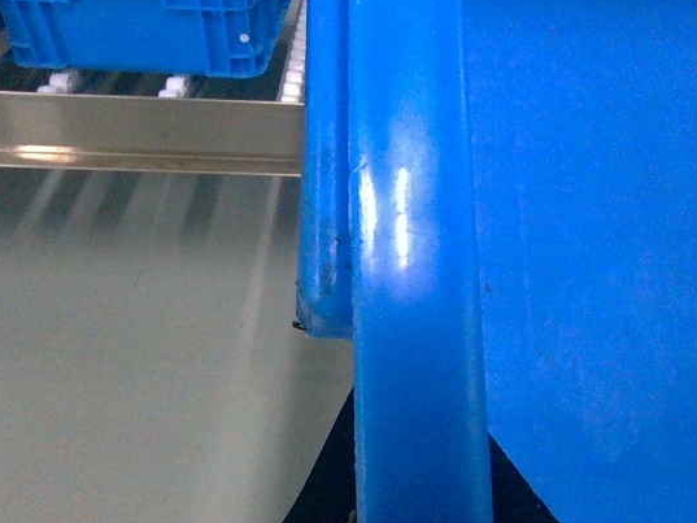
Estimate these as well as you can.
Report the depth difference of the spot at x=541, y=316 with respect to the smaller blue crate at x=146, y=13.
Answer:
-412 mm
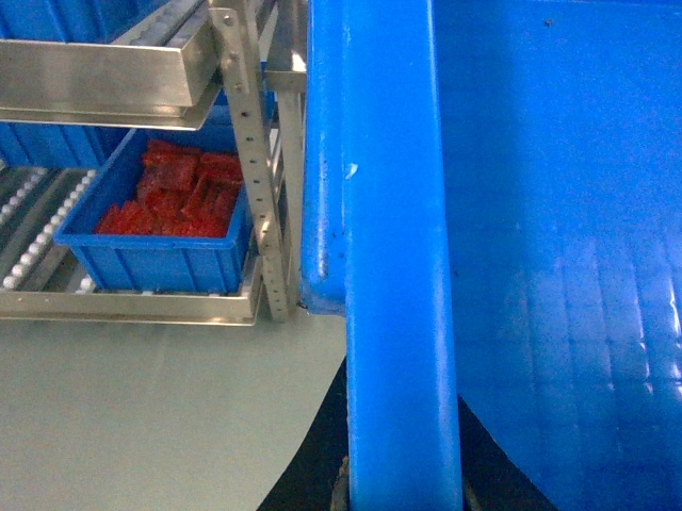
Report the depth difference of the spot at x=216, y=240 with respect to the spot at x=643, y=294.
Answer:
633 mm
